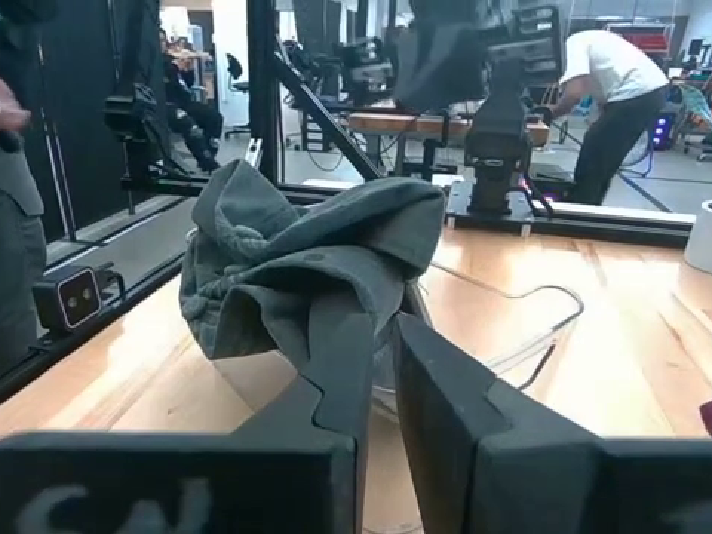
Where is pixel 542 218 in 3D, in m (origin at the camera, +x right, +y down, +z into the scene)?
(0.296, -0.077, 0.783)

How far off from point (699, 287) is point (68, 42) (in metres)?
3.276

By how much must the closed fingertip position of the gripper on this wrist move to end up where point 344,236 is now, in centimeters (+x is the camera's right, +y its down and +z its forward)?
(-1.1, -3.4, 13.3)

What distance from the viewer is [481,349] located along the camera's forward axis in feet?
1.503

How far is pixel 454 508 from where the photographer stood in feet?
0.226

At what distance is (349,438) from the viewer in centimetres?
6.2

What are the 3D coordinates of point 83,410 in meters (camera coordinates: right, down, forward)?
(-0.196, 0.103, 0.335)

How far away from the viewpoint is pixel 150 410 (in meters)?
0.338

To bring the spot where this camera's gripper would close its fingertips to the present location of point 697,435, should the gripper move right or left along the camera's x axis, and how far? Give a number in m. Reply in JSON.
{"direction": "right", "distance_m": 0.245}

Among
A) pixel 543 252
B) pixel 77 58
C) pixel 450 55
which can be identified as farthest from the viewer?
pixel 77 58

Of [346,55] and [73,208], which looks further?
[73,208]

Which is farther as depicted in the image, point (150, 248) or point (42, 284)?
point (150, 248)

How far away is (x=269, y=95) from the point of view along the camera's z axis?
30.54 inches

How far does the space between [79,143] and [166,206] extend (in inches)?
39.47

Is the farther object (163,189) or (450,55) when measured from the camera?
(163,189)

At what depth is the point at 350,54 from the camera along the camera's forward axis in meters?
0.454

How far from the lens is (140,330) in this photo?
1.431 ft

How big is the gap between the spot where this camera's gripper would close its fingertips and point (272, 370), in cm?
29.5

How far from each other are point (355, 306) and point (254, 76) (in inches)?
26.19

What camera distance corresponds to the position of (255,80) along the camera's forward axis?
0.766 metres

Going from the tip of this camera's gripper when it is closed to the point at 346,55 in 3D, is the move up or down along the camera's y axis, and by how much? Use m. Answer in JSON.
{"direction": "up", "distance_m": 0.220}

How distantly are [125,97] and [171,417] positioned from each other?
70.5cm

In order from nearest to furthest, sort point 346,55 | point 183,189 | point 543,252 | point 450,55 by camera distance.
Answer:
point 450,55 → point 346,55 → point 543,252 → point 183,189

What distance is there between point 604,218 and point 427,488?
830mm

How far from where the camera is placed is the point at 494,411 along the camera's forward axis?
0.065 meters

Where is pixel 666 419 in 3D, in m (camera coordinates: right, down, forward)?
(0.238, 0.117, 0.378)

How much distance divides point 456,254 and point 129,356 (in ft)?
1.444
